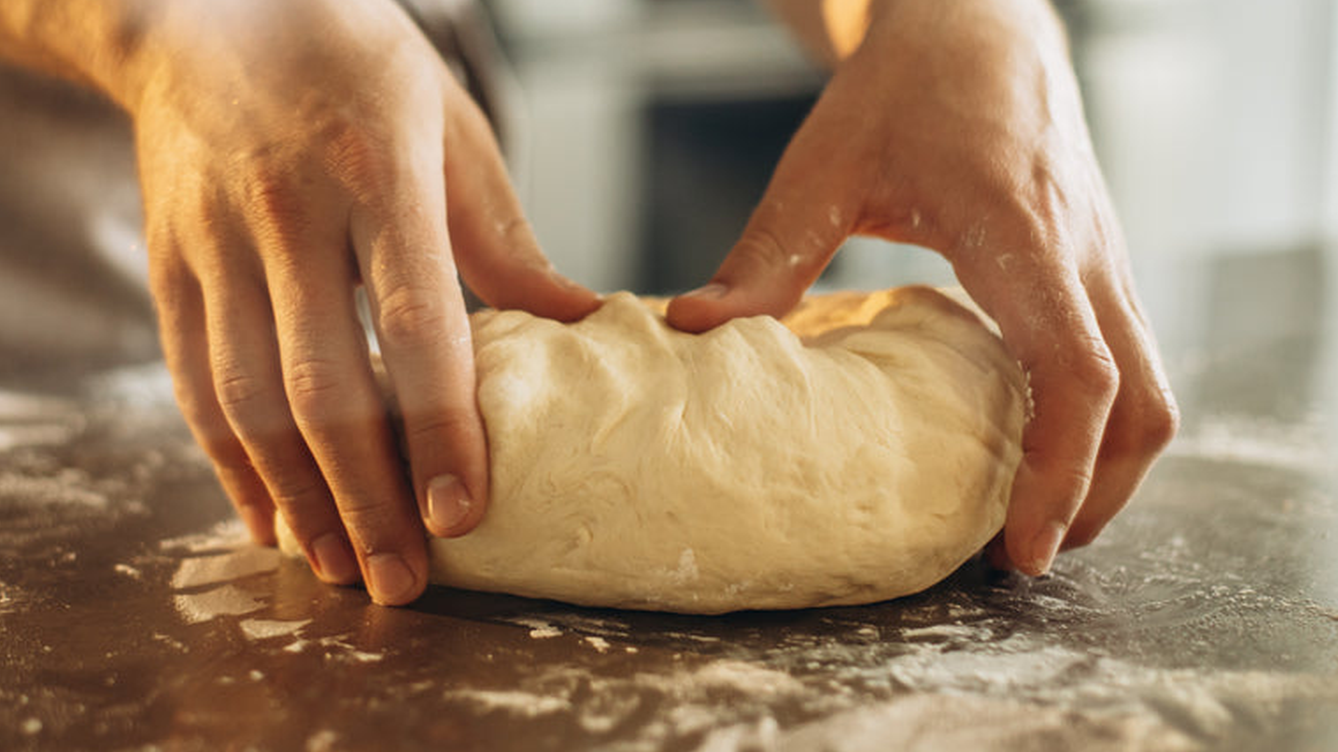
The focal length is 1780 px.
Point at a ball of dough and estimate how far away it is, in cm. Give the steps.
Pixel: (742, 456)
Opposite edges: (433, 544), (1021, 428)
Apparent size = sqrt((1021 - 433)^2 + (544 - 428)^2) = 599 px
Actual size: about 13.8 cm
Distance = focal length * actual size / apparent size = 1780 * 13.8 / 599 = 41.0 cm
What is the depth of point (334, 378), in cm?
38.1
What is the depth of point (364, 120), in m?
0.39
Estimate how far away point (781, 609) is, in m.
0.41
